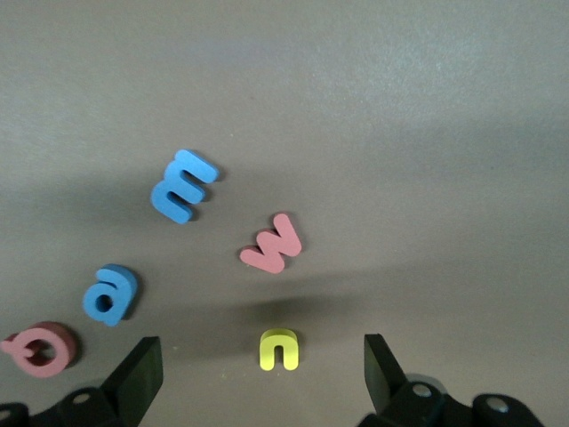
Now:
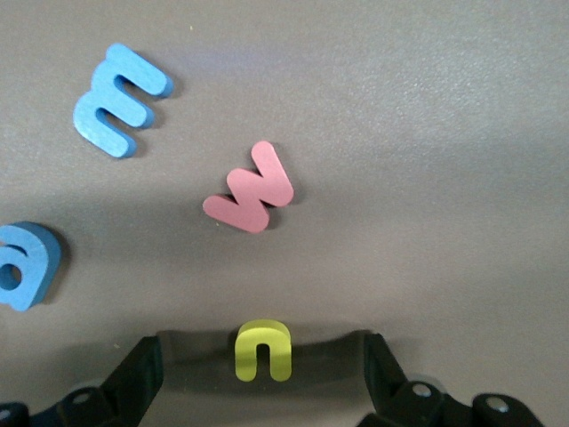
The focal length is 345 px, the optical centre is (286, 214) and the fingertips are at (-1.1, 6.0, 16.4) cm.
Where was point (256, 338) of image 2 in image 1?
[273, 342]
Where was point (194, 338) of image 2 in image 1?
[229, 341]
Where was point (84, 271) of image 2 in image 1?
[153, 298]
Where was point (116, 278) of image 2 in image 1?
[176, 302]
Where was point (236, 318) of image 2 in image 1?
[260, 328]
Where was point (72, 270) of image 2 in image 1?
[145, 297]
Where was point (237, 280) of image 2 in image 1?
[262, 302]
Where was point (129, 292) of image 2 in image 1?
[184, 311]
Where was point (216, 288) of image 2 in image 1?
[246, 308]
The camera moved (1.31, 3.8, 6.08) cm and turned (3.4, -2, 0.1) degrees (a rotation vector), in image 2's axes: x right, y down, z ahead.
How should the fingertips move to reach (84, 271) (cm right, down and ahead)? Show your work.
Same point in image 1: (153, 298)
Lens distortion: small
With the camera's turn undone = (153, 298) rotated by (-3.4, 2, -0.1) degrees = (165, 319)
Parallax in x = 165 - 84 = 81 px
Pixels from centre = 165 - 286 = -121 px
Depth = (focal length * move right - pixels from centre * move ahead) / parallax = (345 * 1.31 - (-121) * 6.08) / 81 = (451.95 - (-735.68)) / 81 = 1187.63 / 81 = 14.7 cm
Right of the camera = (x - centre x) * depth / focal length = (84 - 286) * 14.7 / 345 = -8.6 cm
Down from the camera = (y - centre y) * depth / focal length = (271 - 214) * 14.7 / 345 = 2.4 cm
Offset = (right, down, depth) - fingertips = (-8.6, 2.4, 14.7) - (-1.1, 6.0, 16.4) = (-7.5, -3.6, -1.7) cm
Would the fingertips close on that exact spot? no
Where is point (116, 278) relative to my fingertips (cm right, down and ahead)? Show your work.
Same point in image 1: (176, 302)
Lens distortion: small
With the camera's turn undone = (176, 302) rotated by (-3.4, 2, -0.1) degrees = (188, 323)
Parallax in x = 188 - 116 = 72 px
Pixels from centre = 188 - 286 = -98 px
Depth = (focal length * move right - pixels from centre * move ahead) / parallax = (345 * 1.31 - (-98) * 6.08) / 72 = (451.95 - (-595.84)) / 72 = 1047.79 / 72 = 14.6 cm
Right of the camera = (x - centre x) * depth / focal length = (116 - 286) * 14.6 / 345 = -7.2 cm
Down from the camera = (y - centre y) * depth / focal length = (278 - 214) * 14.6 / 345 = 2.7 cm
Offset = (right, down, depth) - fingertips = (-7.2, 2.7, 14.6) - (-1.1, 6.0, 16.4) = (-6.1, -3.3, -1.8) cm
Would the fingertips close on that exact spot? no
